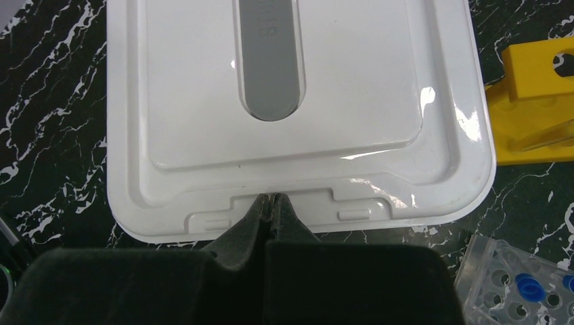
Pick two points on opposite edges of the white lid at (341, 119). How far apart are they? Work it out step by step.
Real size ≈ 20.5 cm
Opposite edges: (107, 121), (487, 119)
Apparent size = √((487 - 107)² + (121 - 119)²) = 380 px
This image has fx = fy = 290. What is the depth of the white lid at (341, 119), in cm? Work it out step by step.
Depth = focal length · real size / apparent size = 290 · 20.5 / 380 = 15.6 cm
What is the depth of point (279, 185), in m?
0.153
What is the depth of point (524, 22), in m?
0.287
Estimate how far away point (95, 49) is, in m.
0.371
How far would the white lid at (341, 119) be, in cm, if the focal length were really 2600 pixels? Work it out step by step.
Depth = focal length · real size / apparent size = 2600 · 20.5 / 380 = 140.3 cm
